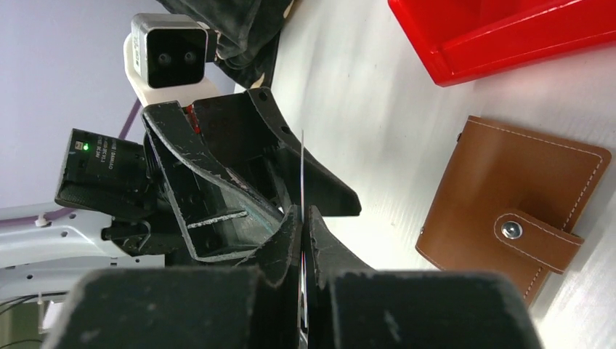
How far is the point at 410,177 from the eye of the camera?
10.29 inches

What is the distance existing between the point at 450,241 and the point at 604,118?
0.106m

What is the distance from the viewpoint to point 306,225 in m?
0.116

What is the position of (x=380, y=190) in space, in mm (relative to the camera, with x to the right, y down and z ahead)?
(68, 14, 291)

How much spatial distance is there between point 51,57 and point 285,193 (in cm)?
62.4

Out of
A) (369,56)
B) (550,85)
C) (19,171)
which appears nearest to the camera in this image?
(550,85)

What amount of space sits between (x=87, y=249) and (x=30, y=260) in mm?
61

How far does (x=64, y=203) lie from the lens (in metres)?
0.241

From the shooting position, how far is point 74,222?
0.299 meters

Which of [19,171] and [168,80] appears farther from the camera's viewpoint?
[19,171]

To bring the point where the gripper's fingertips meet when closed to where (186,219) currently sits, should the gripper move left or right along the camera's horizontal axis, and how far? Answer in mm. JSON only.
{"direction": "left", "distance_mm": 71}

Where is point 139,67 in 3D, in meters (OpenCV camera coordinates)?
(-0.112, -0.073, 0.209)

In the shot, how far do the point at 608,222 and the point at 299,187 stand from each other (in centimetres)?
16.3

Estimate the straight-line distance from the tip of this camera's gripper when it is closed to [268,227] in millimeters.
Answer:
24

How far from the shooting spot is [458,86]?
0.749 feet

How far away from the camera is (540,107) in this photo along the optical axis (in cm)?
18.1

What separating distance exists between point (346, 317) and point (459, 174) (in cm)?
20.5

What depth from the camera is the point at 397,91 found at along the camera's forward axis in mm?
281

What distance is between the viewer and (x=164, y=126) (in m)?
0.183

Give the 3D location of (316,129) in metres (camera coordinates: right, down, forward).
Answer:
(0.013, -0.059, 0.399)

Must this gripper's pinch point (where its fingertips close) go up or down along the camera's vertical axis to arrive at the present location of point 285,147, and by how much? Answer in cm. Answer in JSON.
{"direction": "up", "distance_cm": 3.5}

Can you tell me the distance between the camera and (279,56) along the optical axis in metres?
0.518

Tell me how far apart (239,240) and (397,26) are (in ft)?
0.777

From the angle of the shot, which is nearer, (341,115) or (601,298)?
(601,298)

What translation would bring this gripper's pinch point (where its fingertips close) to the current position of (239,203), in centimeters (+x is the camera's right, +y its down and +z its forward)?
(-3.5, -0.2, 2.4)

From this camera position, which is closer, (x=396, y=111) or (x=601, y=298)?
(x=601, y=298)

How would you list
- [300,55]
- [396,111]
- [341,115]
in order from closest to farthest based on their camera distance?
[396,111], [341,115], [300,55]
